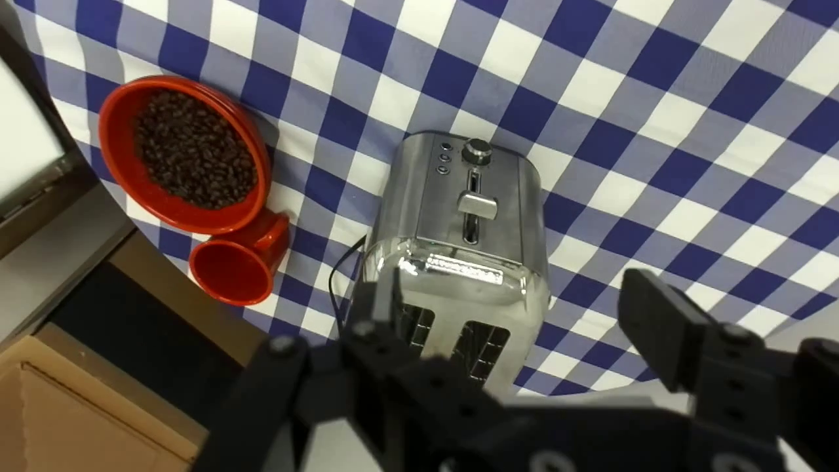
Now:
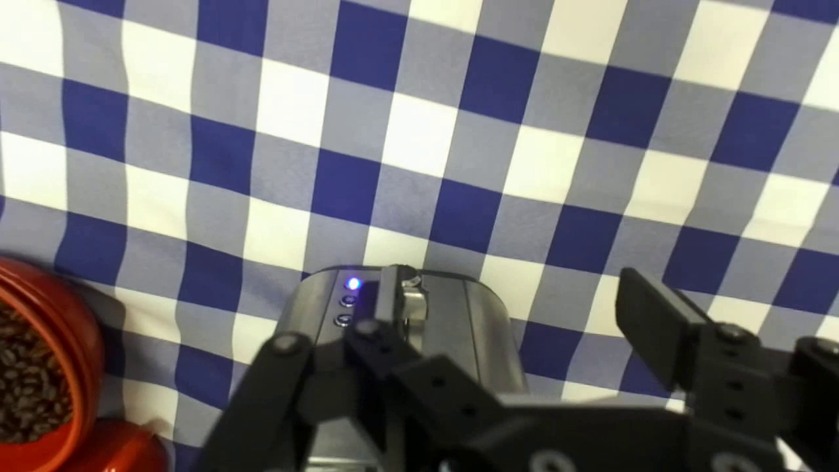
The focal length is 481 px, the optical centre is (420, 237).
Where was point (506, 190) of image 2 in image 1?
[560, 102]
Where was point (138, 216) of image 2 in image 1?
[300, 72]
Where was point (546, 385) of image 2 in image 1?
[554, 237]
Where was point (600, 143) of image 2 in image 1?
[635, 81]
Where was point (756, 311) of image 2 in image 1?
[707, 213]
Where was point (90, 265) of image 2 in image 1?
[263, 101]
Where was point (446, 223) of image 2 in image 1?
[513, 117]
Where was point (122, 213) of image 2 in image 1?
[289, 68]
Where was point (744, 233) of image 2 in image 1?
[716, 161]
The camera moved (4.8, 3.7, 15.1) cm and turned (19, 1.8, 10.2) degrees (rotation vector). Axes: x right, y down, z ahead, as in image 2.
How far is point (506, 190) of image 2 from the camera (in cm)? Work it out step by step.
In image 1: (560, 102)
Lens distortion: small
Without the rotation = (560, 102) rotated by (-19, -1.8, -10.2) degrees = (527, 245)
Parallax in y = 245 - 190 = 55 px
Pixels from centre = 245 - 237 = 8 px
Depth = (focal length * move down - pixels from centre * move ahead) / parallax = (481 * 3.7 - 8 * 15.1) / 55 = (1779.7 - 120.8) / 55 = 1658.9 / 55 = 30.2 cm
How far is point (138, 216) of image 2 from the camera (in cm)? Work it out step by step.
In image 1: (300, 72)
Lens distortion: small
Without the rotation = (300, 72) rotated by (-19, -1.8, -10.2) degrees = (277, 260)
Parallax in x = 277 - 138 = 139 px
Pixels from centre = 277 - 420 = -143 px
Depth = (focal length * move right - pixels from centre * move ahead) / parallax = (481 * 4.8 - (-143) * 15.1) / 139 = (2308.8 - (-2159.3)) / 139 = 4468.1 / 139 = 32.1 cm
